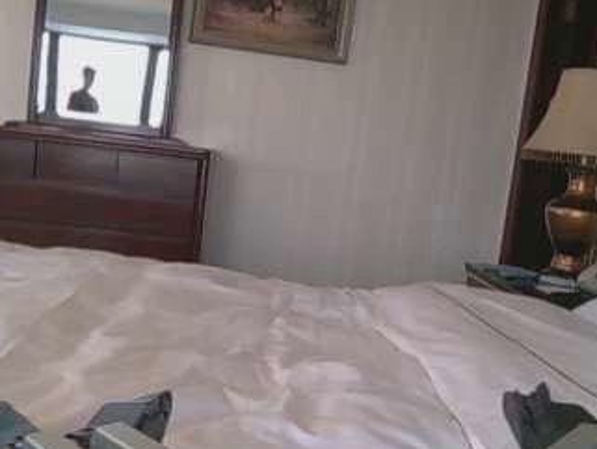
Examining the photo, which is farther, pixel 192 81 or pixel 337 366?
pixel 192 81

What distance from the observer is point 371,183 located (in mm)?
3808

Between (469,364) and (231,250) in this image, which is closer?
(469,364)

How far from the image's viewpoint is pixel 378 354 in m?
1.22

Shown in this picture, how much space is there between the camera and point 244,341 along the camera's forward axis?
125.3 centimetres

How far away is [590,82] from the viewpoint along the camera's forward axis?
2.46 meters

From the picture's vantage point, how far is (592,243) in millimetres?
2550

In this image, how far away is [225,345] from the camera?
3.966ft

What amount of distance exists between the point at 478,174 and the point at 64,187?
81.93 inches

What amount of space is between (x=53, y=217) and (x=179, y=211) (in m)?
0.56

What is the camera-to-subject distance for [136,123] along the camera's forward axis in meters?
3.67

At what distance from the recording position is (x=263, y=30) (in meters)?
3.68

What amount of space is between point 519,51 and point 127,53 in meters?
2.00

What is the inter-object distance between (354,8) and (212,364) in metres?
2.97

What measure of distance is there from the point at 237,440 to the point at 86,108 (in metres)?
3.10

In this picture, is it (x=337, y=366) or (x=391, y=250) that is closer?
(x=337, y=366)

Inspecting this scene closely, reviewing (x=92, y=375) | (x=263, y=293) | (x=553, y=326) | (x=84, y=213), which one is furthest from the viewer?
(x=84, y=213)

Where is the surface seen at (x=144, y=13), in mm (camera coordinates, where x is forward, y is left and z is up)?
(3610, 760, 1037)

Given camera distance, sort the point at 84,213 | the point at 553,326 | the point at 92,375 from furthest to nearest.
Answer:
the point at 84,213 → the point at 553,326 → the point at 92,375

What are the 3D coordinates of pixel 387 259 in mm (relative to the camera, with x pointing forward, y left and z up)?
(3855, -473, -188)

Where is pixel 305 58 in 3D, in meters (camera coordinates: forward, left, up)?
(3.716, -0.039, 0.840)

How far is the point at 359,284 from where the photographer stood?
3854mm

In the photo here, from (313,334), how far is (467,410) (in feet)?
1.56
